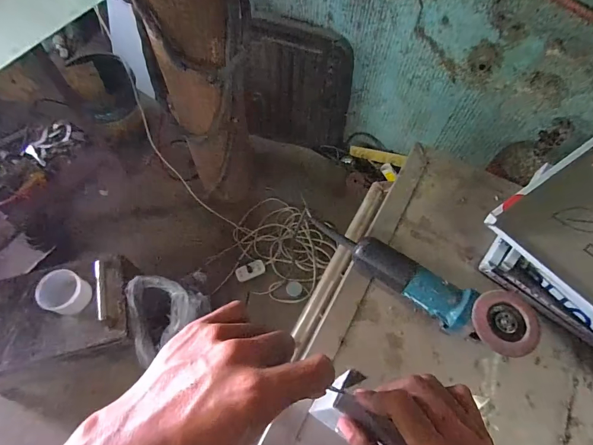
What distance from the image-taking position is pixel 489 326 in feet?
1.655

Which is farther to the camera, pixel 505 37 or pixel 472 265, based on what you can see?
pixel 505 37

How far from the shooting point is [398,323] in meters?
0.603

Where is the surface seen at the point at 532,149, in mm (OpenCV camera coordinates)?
(706, -219, 1057)

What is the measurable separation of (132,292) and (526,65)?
52.23 inches

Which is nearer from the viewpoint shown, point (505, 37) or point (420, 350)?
point (420, 350)

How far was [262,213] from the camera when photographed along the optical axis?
155.6 cm

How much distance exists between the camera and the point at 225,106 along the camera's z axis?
1066mm

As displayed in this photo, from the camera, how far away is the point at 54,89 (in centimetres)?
120.6

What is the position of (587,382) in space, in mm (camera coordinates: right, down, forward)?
(463, 255, 561)

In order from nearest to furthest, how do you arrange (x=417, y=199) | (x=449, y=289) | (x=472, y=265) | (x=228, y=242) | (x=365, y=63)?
(x=449, y=289)
(x=472, y=265)
(x=417, y=199)
(x=365, y=63)
(x=228, y=242)

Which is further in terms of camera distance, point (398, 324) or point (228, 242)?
point (228, 242)

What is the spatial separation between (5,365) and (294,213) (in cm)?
108.6

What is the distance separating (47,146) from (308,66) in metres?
1.090

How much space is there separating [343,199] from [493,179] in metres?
1.005

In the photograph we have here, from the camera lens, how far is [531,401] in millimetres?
551

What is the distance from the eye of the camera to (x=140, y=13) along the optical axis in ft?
2.662

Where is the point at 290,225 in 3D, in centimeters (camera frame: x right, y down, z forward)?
(-2.4, 1.4, 154.4)

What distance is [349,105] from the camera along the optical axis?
1489mm

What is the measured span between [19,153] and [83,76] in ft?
1.499

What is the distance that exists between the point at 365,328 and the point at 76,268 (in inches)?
39.23

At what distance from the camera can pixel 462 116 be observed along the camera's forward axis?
1.224 meters

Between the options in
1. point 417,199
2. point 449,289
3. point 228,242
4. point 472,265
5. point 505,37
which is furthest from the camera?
point 228,242
